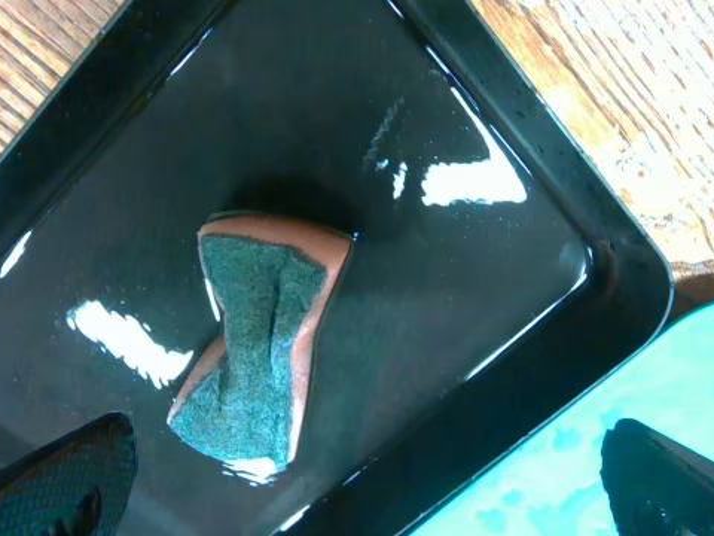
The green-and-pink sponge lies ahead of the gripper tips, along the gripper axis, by 7 cm.
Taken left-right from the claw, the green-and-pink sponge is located 4 cm to the left.
